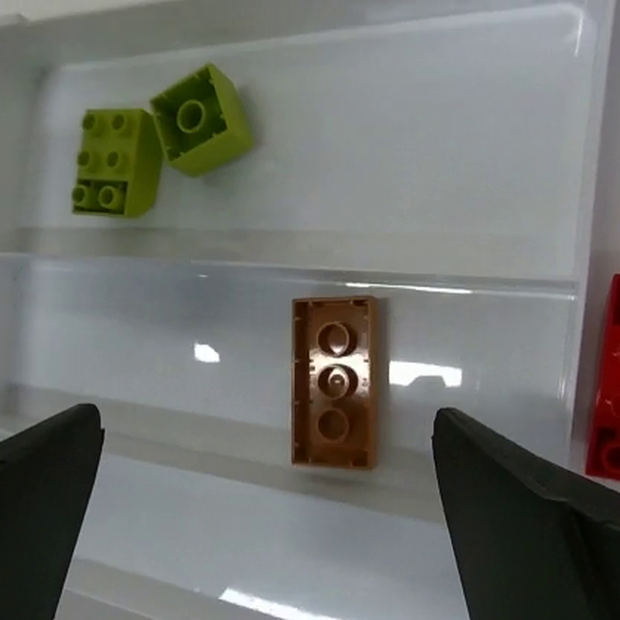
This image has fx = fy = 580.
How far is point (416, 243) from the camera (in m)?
0.22
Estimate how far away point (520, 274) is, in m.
0.20
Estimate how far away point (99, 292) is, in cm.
27.8
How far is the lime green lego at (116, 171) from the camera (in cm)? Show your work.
Real size ≈ 4.5 cm
Edges: (113, 214), (121, 110)
Apparent size = √((121 − 113)² + (214 − 110)²) = 104 px
Depth = focal length × real size ÷ apparent size = 580 × 4.5 ÷ 104 = 25.1 cm
